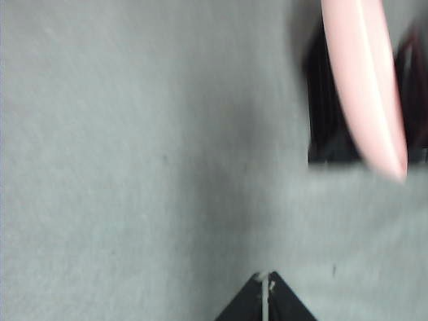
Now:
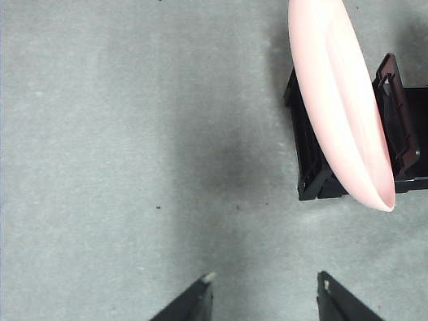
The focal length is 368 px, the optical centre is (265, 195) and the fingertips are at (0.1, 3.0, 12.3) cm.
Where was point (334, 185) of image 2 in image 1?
[346, 149]
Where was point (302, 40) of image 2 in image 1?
out of view
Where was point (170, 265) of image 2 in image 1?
[173, 216]
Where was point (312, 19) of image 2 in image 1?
out of view
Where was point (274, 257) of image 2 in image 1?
[279, 217]
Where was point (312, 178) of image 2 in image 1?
[324, 141]
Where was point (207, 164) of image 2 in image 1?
[218, 119]
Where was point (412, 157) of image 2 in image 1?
out of view
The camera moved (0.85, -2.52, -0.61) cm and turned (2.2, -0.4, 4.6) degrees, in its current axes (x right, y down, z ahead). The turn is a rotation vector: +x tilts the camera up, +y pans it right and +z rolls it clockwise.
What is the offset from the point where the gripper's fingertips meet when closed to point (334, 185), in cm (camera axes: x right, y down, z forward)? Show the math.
Same point in image 1: (346, 149)
Lens distortion: small
Corrected for the turn = (346, 149) rotated by (-2.2, 0.4, -4.6) degrees = (345, 157)
Parallax in y = 157 − 185 = -28 px
Pixels from centre = 157 − 195 = -38 px
Depth = (focal length × move down − pixels from centre × move ahead) ÷ parallax = (368 × (-2.52) − (-38) × (-0.61)) ÷ (-28) = (-927.36 − 23.18) ÷ (-28) = -950.54 ÷ (-28) = 33.9 cm
Right of the camera = (x − centre x) × depth ÷ focal length = (334 − 265) × 33.9 ÷ 368 = 6.4 cm
Down from the camera = (y − centre y) × depth ÷ focal length = (185 − 195) × 33.9 ÷ 368 = -0.9 cm
From the fingertips = (right, down, depth) − fingertips = (6.4, -0.9, 33.9) − (0.1, 3.0, 12.3) = (6.3, -3.9, 21.6) cm
Is that point where the fingertips would close? no
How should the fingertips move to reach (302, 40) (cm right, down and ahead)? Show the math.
Same point in image 1: out of view, so can't triangulate
Depth ≈ 22.8 cm
Right of the camera = (x − centre x) × depth ÷ focal length = (302 − 265) × 22.8 ÷ 368 = 2.3 cm
Down from the camera = (y − centre y) × depth ÷ focal length = (40 − 195) × 22.8 ÷ 368 = -9.6 cm
From the fingertips = (right, down, depth) − fingertips = (2.3, -9.6, 22.8) − (0.1, 3.0, 12.3) = (2.2, -12.6, 10.5) cm
Is that point where the fingertips would close? no
